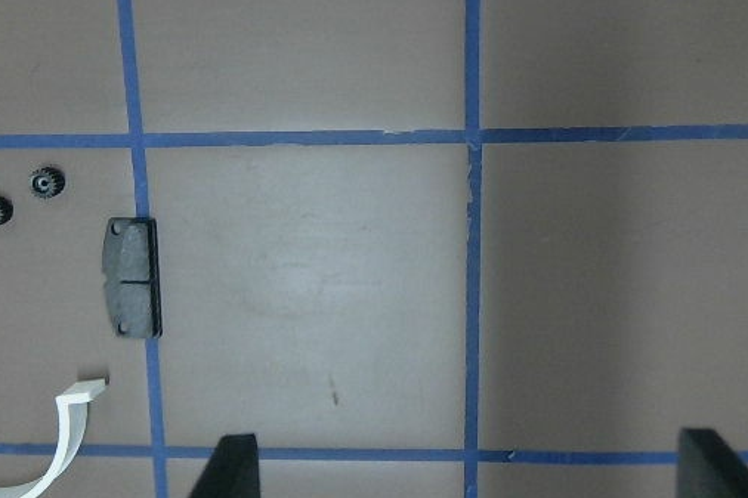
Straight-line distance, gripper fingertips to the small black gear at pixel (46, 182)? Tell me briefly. The distance from the fingertips to the small black gear at pixel (46, 182) is 42.6 cm.
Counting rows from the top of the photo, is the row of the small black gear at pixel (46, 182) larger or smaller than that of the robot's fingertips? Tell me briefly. The row number is smaller for the small black gear at pixel (46, 182).
